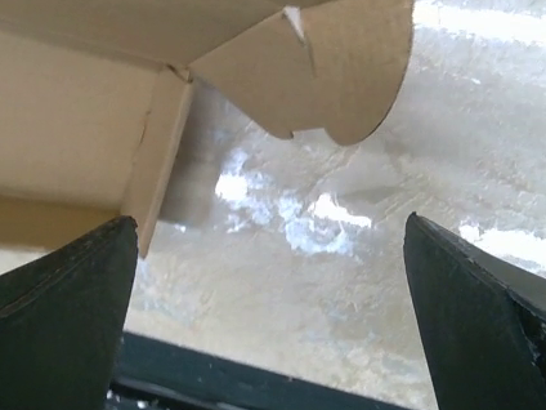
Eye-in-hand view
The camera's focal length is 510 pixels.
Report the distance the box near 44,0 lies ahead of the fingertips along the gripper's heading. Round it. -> 7 cm.
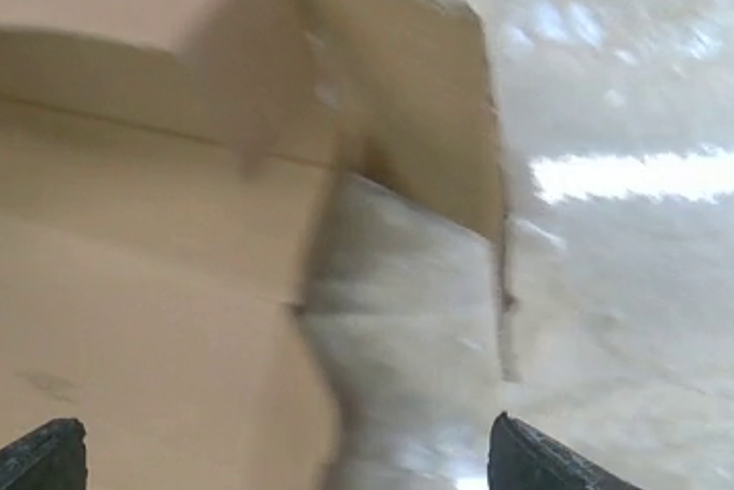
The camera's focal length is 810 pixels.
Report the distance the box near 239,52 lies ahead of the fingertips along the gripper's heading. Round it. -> 10 cm.
